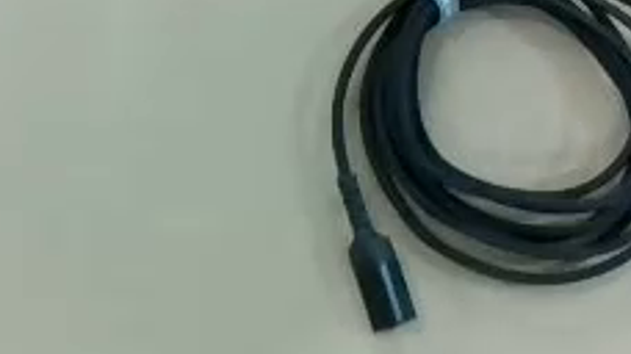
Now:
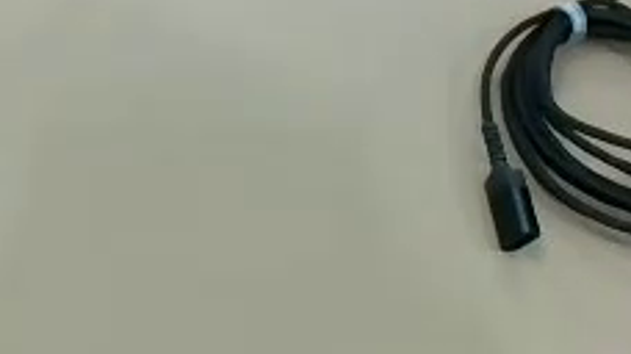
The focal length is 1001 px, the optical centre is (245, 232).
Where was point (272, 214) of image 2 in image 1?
[98, 347]
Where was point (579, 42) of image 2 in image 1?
[453, 19]
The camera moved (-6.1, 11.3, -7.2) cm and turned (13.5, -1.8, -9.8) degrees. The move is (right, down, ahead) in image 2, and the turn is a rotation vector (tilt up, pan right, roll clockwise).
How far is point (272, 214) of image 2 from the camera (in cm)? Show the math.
In image 1: (98, 347)
Lens distortion: small
Without the rotation = (98, 347) rotated by (-13.5, 1.8, 9.8) degrees = (84, 569)
Disparity in y = 569 - 214 = 355 px
Pixels from centre = 569 - 232 = 337 px
Depth = (focal length * move down - pixels from centre * move ahead) / disparity = (1001 * 11.3 - 337 * (-7.2)) / 355 = (11311.3 - (-2426.4)) / 355 = 13737.7 / 355 = 38.7 cm
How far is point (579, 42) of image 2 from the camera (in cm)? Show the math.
In image 1: (453, 19)
Lens distortion: too large to triangulate
Depth ~ 45.8 cm
